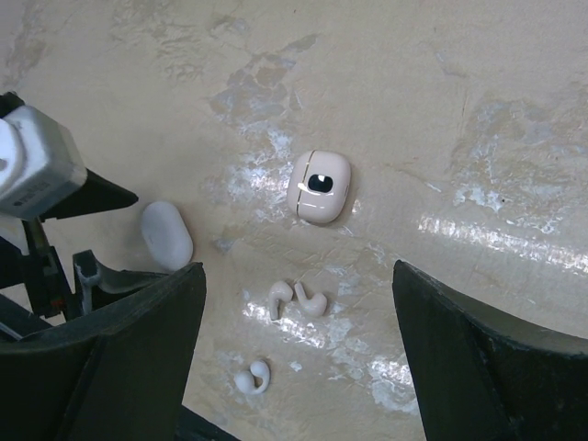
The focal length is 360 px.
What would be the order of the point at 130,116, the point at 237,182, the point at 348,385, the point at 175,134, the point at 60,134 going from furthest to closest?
the point at 130,116 → the point at 175,134 → the point at 237,182 → the point at 348,385 → the point at 60,134

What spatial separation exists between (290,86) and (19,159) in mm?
212

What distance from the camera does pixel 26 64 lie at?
1.575 feet

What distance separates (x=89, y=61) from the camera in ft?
1.404

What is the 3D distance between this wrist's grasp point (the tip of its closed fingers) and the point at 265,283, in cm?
14.8

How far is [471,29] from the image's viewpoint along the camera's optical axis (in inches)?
10.22

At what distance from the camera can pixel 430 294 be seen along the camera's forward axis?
0.105m

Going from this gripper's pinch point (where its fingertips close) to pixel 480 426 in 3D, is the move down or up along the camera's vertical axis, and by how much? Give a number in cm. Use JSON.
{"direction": "down", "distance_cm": 2.5}

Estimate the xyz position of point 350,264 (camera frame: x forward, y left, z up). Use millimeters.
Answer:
(268, -36, -28)

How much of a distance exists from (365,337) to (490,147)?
15.6 cm

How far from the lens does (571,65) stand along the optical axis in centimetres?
23.1

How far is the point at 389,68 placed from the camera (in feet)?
0.917

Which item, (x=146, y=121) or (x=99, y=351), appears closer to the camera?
(x=99, y=351)

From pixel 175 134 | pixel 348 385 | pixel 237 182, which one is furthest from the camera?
pixel 175 134

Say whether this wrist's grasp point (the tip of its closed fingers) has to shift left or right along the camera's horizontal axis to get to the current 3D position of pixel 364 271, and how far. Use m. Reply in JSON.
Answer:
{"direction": "right", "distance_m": 0.047}

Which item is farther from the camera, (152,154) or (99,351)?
(152,154)

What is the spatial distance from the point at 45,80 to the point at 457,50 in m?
0.486

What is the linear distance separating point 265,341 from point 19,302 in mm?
320

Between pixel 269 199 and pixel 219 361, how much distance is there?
140 mm

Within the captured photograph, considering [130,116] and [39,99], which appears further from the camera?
[39,99]

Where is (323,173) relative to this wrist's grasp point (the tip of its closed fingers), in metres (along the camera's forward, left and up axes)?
(0.112, -0.018, 0.056)

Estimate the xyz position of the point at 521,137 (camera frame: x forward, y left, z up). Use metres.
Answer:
(0.236, -0.145, 0.059)

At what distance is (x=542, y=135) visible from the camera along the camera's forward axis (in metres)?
0.232

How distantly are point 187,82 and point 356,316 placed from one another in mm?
278

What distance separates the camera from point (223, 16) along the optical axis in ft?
1.165

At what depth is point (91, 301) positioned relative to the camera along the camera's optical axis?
22.2 centimetres

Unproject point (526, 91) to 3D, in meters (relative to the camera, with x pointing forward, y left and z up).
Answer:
(0.239, -0.151, 0.090)
